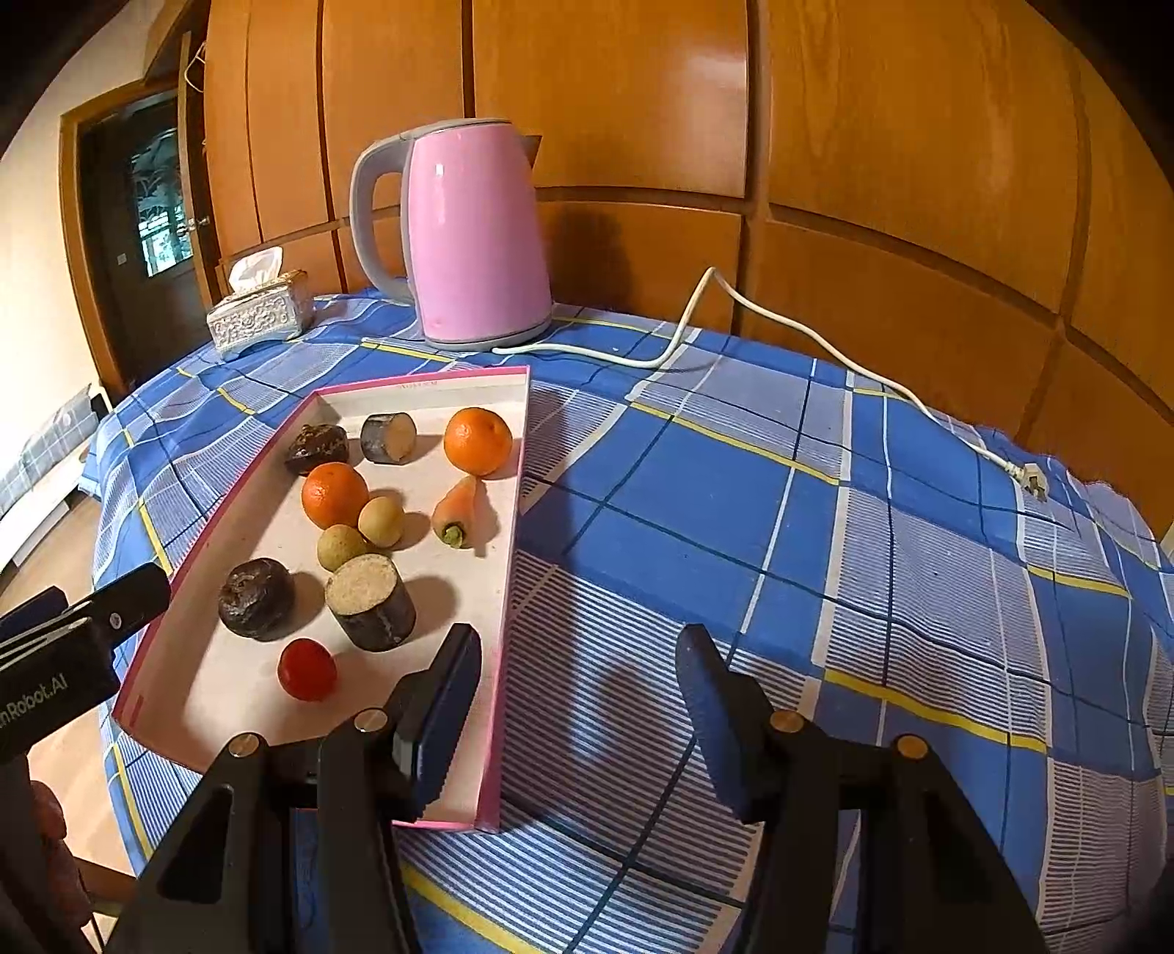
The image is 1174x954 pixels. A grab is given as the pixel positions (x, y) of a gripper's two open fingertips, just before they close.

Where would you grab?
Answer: [[324, 642], [429, 588]]

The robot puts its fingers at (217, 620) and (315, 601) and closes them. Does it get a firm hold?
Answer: Yes

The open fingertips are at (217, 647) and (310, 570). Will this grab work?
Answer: Yes

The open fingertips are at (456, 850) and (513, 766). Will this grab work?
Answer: No

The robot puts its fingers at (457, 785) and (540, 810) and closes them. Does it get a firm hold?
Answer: Yes

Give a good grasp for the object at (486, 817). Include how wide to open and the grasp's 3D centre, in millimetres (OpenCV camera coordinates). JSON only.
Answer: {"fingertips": [[457, 775], [542, 806]], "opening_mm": 31, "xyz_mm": [-27, 95, 130]}

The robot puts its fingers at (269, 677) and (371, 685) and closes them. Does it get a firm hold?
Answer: Yes

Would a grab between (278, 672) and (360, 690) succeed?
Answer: Yes

